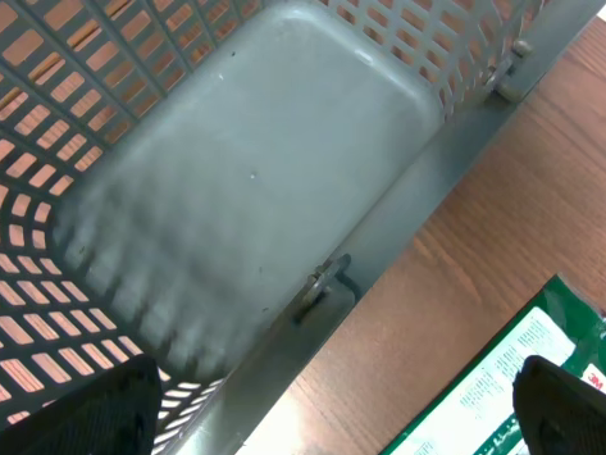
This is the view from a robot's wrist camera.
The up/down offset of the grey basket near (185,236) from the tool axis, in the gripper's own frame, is 108 millimetres down.
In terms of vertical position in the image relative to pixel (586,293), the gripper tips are further down.
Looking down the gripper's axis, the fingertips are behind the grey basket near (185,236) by 287 millimetres.
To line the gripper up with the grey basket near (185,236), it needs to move 144 millimetres to the left.
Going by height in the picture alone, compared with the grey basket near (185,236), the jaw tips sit lower.
